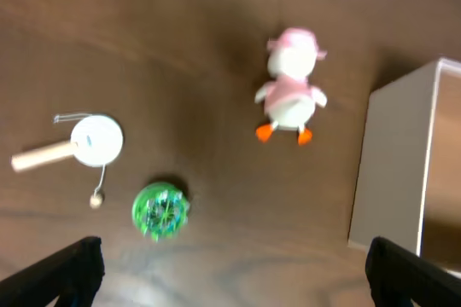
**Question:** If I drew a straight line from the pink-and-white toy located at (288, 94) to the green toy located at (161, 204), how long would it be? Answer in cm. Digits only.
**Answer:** 16.7

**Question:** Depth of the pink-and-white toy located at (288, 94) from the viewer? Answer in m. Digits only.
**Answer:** 0.283

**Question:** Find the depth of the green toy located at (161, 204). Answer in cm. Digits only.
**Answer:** 26.1

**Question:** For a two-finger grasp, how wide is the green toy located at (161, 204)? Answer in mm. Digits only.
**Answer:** 50

